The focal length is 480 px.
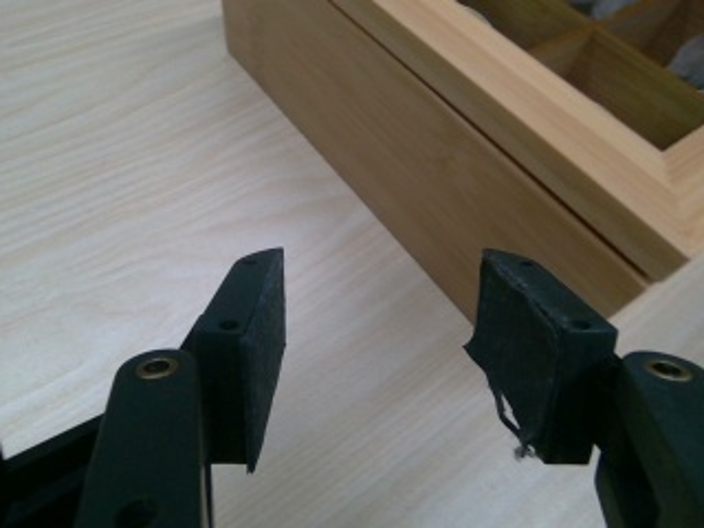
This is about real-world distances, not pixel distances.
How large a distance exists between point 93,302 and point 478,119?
0.498 feet

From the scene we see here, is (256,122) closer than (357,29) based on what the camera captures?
No

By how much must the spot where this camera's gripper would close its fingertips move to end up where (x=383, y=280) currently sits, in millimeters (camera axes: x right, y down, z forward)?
(6, -1, 83)

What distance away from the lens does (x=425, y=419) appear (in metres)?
0.169

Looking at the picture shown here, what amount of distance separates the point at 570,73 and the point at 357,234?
0.345ft

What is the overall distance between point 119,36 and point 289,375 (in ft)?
0.718

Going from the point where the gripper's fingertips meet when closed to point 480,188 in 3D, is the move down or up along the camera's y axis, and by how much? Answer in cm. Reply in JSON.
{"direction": "up", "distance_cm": 3.1}

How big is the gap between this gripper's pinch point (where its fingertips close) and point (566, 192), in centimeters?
5.6

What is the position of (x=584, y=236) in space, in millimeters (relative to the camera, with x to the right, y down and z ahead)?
(60, -7, 125)

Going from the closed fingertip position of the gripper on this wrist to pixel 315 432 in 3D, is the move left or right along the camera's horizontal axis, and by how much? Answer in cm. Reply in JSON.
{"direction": "left", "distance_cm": 2.0}

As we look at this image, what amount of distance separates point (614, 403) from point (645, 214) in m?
0.060

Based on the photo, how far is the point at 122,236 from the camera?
7.70 inches

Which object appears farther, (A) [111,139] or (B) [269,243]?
(A) [111,139]

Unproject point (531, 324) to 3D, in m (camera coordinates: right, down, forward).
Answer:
(0.030, 0.010, 0.080)

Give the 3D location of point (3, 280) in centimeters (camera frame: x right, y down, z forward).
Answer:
(-13.4, 0.6, 18.0)

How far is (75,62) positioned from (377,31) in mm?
183

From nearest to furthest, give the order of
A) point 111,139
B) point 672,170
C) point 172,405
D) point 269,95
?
1. point 172,405
2. point 672,170
3. point 111,139
4. point 269,95

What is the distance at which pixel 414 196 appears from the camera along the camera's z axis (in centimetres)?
18.1

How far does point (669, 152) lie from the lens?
12.4 centimetres

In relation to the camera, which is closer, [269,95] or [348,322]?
[348,322]

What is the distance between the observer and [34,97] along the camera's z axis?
232 mm

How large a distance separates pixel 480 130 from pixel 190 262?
122 mm

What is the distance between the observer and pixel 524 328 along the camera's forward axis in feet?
0.268

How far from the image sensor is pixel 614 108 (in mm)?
182

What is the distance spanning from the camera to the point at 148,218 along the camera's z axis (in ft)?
0.662

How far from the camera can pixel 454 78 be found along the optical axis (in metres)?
0.137

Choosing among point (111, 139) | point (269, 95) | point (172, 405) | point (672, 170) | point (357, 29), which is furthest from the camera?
point (269, 95)
